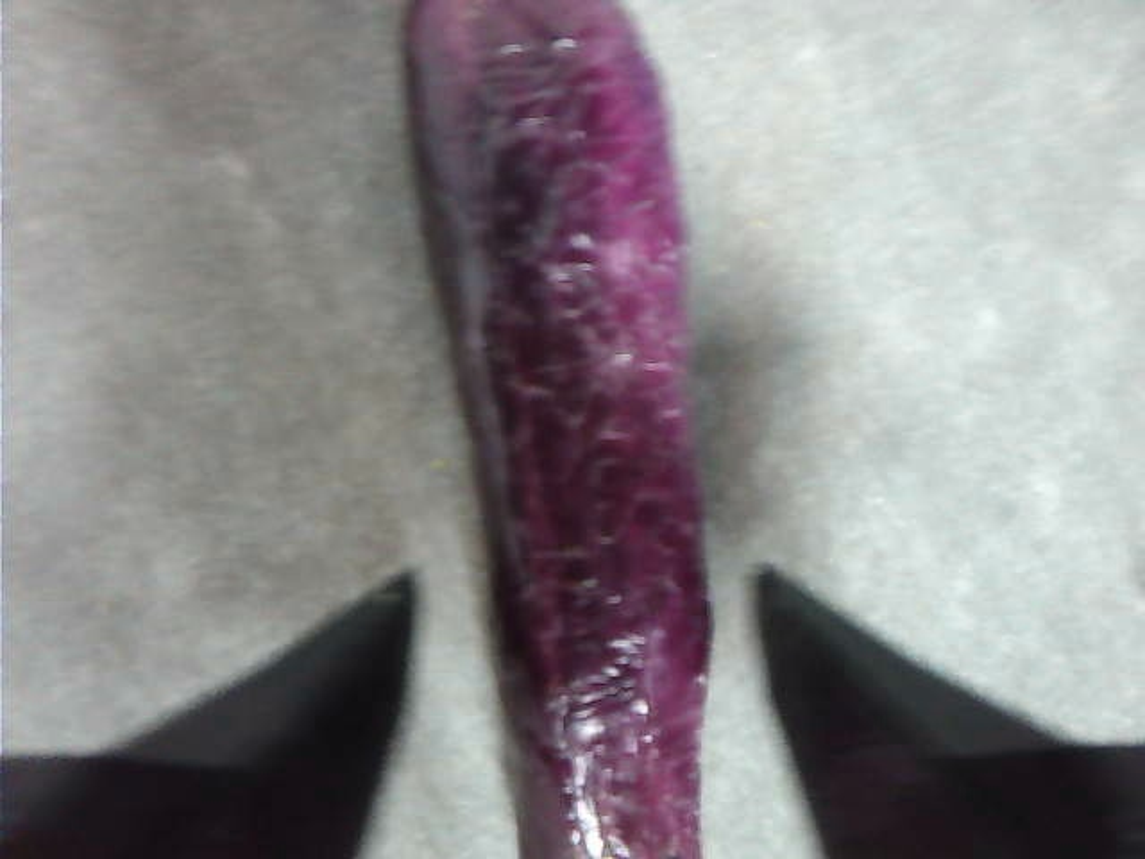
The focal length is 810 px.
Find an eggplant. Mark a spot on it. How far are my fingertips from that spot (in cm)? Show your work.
Where the fingertips would meet: pixel (585, 594), depth ≈ 13.3 cm
Eggplant: pixel (555, 224), depth ≈ 11.5 cm
Forward = object depth − fingertip depth = 11.5 − 13.3 = -1.8 cm
Right of the fingertips ≈ -0.4 cm
Down from the fingertips ≈ -5.6 cm
Distance = √(forward² + right² + down²) = √((-1.8)² + (-0.4)² + (-5.6)²) = 5.9 cm
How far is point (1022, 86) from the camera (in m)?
0.168
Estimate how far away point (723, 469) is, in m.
0.161
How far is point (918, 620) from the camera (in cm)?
16.6
